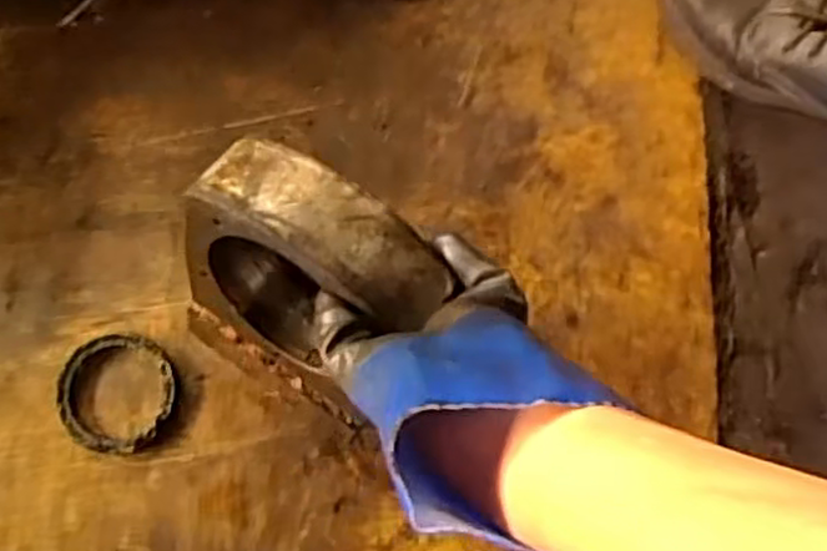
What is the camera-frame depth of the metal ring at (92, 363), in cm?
66.4
